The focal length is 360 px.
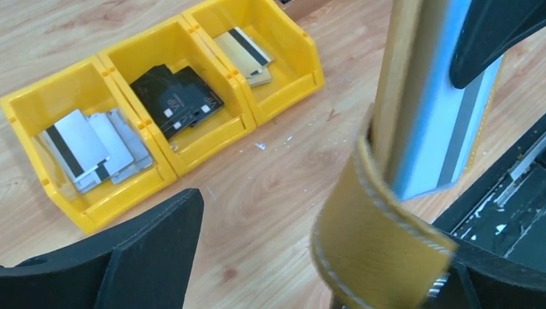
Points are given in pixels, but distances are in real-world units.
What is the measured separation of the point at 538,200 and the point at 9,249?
691 millimetres

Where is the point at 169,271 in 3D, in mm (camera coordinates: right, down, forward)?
(-34, 39, 119)

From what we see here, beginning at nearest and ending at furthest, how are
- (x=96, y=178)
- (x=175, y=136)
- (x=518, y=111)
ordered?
1. (x=96, y=178)
2. (x=175, y=136)
3. (x=518, y=111)

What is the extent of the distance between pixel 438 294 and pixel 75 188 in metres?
0.47

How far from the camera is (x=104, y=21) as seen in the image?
564 mm

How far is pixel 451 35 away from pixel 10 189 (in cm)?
51.5

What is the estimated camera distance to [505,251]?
458mm

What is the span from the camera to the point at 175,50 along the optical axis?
0.52 meters

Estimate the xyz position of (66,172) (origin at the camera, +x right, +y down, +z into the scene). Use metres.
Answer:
(-0.257, 0.023, 0.450)

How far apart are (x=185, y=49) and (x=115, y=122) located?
0.14m

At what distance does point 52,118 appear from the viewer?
47.1 cm

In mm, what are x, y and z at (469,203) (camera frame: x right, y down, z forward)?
(272, 68, 486)

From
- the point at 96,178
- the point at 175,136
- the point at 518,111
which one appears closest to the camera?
the point at 96,178

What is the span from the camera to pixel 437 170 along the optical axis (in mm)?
161

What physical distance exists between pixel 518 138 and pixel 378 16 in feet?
0.98

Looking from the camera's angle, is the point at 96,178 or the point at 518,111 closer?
the point at 96,178

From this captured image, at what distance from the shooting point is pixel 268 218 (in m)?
0.46

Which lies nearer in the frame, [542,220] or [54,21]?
[542,220]

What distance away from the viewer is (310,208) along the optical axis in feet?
1.53

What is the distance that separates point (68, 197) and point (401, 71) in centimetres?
39.0

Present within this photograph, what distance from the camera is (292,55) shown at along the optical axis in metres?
0.52

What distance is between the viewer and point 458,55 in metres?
0.13

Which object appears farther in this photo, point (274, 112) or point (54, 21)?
point (54, 21)
